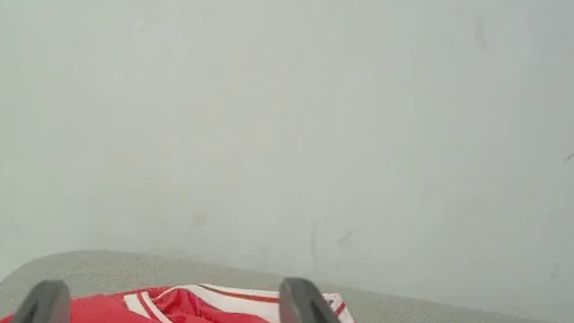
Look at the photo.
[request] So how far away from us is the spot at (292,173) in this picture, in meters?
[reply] 0.638 meters
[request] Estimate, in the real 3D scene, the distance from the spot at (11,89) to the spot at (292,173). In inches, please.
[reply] 13.9 inches
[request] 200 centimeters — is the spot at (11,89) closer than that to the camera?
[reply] yes
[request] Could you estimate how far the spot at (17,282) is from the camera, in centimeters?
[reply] 47.0 centimeters
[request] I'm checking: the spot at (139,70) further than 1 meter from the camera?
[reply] no
